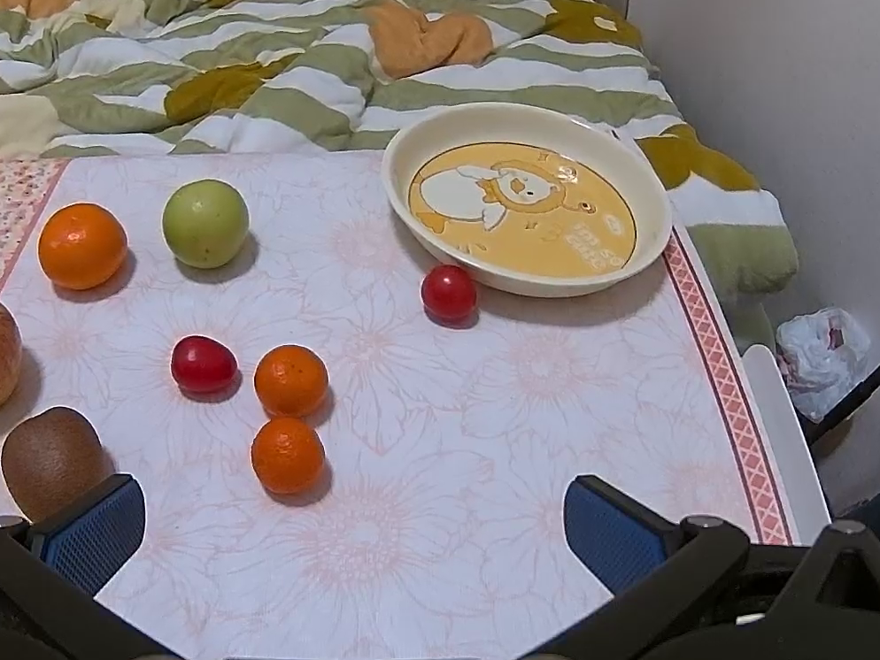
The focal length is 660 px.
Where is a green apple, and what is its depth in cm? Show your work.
Position in the image: (204, 218)
Endpoints: (205, 180), (205, 268)
Apparent size = 268 - 180 = 88 px
Real size ≈ 5.5 cm
Depth = focal length · real size / apparent size = 660 · 5.5 / 88 = 41.2 cm
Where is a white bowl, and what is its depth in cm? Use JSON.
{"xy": [607, 154], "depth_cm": 46.7}
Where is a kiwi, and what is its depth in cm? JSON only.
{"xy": [52, 457], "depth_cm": 28.2}
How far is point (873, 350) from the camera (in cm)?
66.4
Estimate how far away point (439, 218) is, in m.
0.440
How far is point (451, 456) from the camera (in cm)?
33.1
